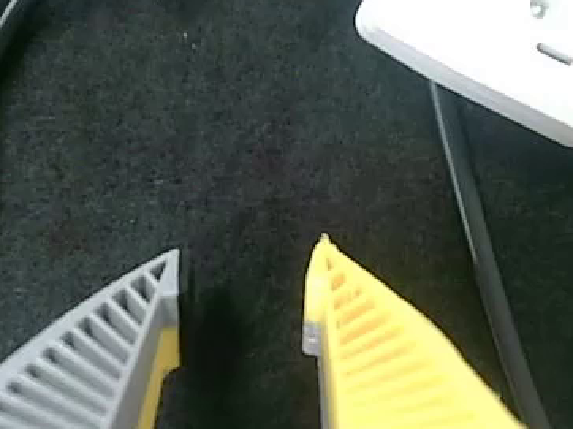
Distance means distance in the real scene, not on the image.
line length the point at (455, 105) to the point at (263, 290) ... 51 mm
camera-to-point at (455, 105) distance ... 141 mm
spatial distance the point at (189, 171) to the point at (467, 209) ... 54 mm
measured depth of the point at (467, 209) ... 141 mm
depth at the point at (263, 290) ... 140 mm
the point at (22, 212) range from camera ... 138 mm
